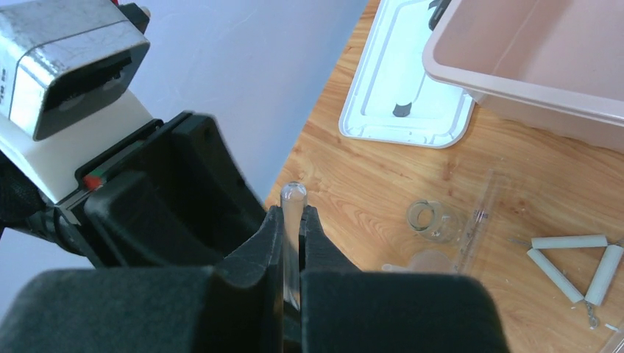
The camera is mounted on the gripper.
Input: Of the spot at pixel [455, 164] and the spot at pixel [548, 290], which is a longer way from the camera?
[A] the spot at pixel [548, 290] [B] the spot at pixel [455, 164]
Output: B
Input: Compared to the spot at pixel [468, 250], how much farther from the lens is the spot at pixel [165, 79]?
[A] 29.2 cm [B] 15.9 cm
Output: B
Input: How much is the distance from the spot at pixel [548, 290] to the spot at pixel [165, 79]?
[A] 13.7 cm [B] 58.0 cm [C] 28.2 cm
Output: B
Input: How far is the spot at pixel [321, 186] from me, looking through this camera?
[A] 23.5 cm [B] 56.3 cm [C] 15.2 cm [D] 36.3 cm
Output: B
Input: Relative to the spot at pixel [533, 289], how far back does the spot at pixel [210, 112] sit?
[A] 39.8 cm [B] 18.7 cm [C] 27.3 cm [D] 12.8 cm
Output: C
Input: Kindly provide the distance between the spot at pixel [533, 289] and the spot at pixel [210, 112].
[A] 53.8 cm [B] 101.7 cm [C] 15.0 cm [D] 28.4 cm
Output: A
